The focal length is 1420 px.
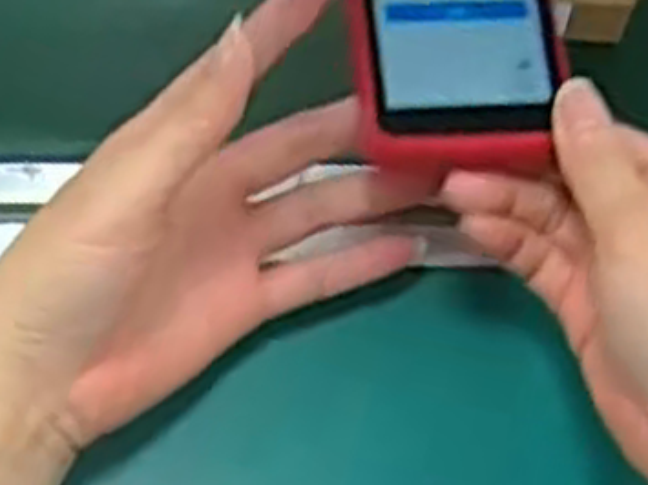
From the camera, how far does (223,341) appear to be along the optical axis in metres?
0.43

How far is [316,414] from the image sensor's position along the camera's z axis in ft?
1.44

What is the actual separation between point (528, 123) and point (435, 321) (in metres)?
0.07

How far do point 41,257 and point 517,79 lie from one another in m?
0.15

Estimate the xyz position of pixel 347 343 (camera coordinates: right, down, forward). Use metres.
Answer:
(0.008, 0.032, 0.450)

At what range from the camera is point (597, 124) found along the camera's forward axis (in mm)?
415

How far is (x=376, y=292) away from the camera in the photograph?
462mm

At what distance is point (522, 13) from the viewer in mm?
439

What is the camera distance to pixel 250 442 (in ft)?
1.42

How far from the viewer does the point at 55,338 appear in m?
0.39

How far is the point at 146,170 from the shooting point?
1.238ft

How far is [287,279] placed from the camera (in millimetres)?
447

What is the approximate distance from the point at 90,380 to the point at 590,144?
158 millimetres

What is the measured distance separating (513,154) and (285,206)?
7.4 cm

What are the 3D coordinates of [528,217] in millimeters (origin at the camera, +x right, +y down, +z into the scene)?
(62, -7, 433)

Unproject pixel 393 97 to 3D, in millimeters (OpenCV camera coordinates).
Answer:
(21, -43, 422)
